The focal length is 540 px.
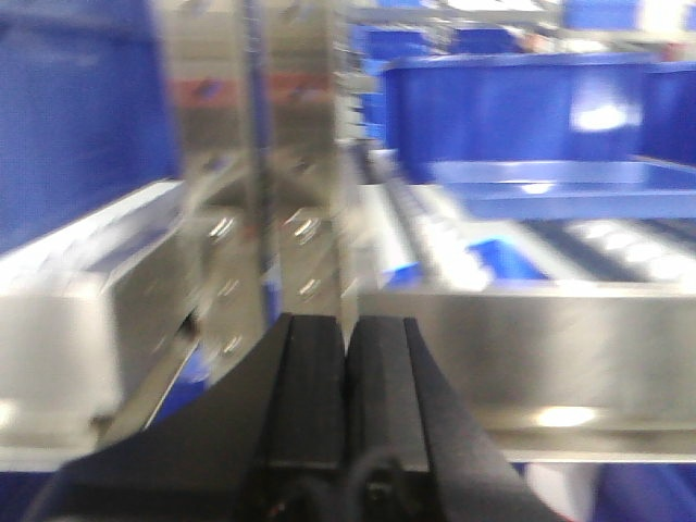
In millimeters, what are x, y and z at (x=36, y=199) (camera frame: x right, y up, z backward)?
(-217, 26, -392)

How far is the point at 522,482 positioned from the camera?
6.6 centimetres

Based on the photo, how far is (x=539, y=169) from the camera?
67.6 cm

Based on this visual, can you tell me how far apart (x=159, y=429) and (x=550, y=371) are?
250mm

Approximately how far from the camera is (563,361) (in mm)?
277

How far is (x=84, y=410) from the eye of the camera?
0.915ft

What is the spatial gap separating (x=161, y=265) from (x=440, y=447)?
1.034ft

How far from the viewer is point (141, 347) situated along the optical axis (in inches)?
12.48

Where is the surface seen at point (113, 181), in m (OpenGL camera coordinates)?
(-0.210, 0.052, -0.510)

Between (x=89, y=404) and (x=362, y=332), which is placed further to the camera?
(x=89, y=404)

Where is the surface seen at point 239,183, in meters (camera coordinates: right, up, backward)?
(-0.063, 0.034, -0.349)

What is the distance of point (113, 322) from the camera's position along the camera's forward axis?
27.2 centimetres

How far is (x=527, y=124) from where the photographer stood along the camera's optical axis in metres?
0.76

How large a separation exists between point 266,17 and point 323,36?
34 millimetres

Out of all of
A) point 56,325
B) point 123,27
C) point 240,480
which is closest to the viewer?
point 240,480

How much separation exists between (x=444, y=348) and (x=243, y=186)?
165mm

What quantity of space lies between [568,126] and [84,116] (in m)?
0.62

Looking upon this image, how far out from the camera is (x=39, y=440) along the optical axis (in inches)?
11.00

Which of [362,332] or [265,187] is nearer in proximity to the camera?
[362,332]

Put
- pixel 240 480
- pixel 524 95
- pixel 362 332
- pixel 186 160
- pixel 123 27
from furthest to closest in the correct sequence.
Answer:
1. pixel 524 95
2. pixel 123 27
3. pixel 186 160
4. pixel 362 332
5. pixel 240 480

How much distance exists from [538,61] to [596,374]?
1.895 feet

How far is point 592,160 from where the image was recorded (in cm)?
73.8
